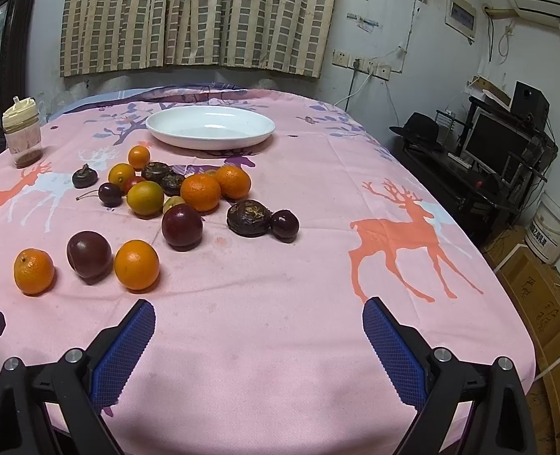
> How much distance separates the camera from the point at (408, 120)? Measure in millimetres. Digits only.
1199
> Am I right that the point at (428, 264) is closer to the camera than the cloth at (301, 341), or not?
nope
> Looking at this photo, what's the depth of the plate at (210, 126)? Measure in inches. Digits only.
20.3
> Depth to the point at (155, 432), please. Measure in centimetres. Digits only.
9.3
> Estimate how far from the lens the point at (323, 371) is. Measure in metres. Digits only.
0.148
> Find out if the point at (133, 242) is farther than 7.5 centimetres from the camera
yep
